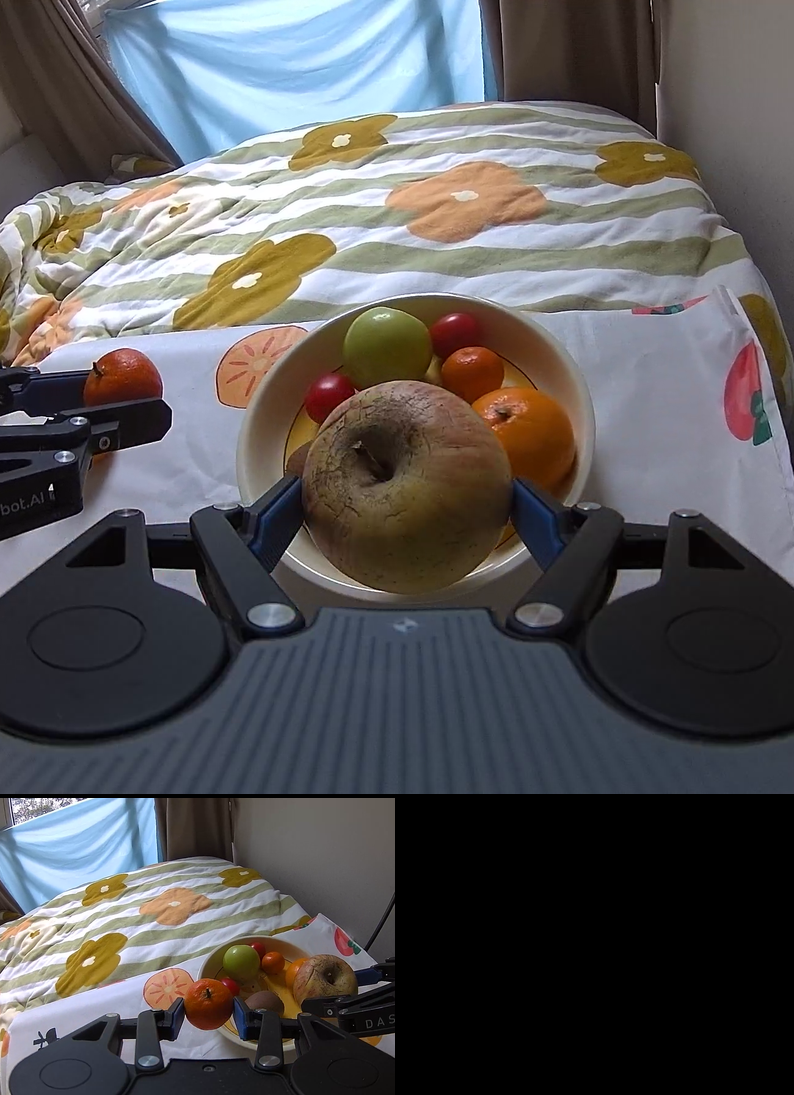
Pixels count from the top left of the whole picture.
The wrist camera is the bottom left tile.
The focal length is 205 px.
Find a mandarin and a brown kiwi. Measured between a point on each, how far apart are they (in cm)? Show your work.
Mandarin: pixel (208, 1004), depth ≈ 12.9 cm
Brown kiwi: pixel (263, 1002), depth ≈ 24.1 cm
Gap across the image ≈ 7.2 cm
Depth gap = 24.1 − 12.9 = 11.2 cm
Distance = √(gap across the image² + depth gap²) = √(7.2² + 11.2²) = 13.3 cm
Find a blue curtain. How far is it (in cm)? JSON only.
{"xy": [76, 844], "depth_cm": 103.2}
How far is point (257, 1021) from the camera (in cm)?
10.6
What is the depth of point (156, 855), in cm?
137.8
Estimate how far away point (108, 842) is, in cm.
115.1
